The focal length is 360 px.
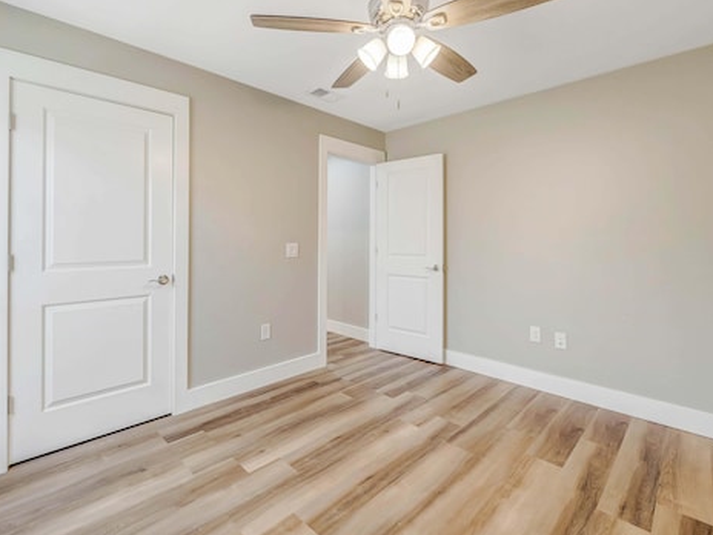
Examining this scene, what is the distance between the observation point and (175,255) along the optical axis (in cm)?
243

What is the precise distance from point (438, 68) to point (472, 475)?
2113mm

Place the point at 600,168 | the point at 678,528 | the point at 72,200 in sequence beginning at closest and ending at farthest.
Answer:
the point at 678,528, the point at 72,200, the point at 600,168

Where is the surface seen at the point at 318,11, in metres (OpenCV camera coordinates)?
(-0.20, -1.36, 1.82)

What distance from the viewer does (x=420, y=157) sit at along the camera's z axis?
11.7 feet

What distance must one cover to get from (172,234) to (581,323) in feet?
9.97

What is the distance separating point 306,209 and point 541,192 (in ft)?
6.48

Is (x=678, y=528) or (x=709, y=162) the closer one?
(x=678, y=528)

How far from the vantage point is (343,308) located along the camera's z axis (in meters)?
4.73

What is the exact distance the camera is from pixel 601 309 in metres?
2.68

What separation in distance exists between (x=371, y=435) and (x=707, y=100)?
293 centimetres

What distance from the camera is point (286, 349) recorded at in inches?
123

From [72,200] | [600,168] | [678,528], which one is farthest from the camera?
[600,168]

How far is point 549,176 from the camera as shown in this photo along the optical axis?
285 cm

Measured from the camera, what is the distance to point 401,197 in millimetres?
3693

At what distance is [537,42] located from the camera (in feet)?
6.92

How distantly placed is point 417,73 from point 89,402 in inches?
118

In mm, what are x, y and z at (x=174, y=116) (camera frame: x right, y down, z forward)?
(-1230, -1029, 2349)

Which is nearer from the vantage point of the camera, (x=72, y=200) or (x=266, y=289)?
(x=72, y=200)

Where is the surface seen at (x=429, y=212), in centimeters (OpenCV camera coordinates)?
(71, -55, 349)

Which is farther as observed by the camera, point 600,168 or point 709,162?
point 600,168

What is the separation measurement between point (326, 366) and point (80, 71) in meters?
2.83

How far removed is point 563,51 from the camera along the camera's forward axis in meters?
2.22
